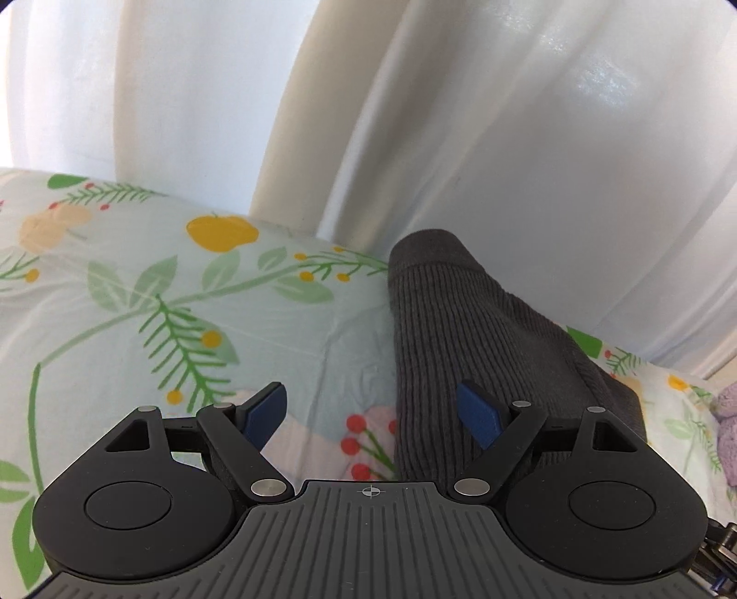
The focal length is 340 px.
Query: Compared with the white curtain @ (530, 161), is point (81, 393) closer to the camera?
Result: Yes.
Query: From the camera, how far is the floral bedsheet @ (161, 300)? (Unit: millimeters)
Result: The depth is 206mm.
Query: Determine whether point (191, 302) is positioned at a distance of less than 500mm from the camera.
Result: Yes.
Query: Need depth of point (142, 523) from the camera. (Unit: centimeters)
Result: The camera is 4.3cm from point (142, 523).
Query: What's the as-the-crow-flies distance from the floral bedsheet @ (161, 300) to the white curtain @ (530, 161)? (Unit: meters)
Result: ~0.328m
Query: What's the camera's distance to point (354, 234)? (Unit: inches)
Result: About 13.2in from the camera.
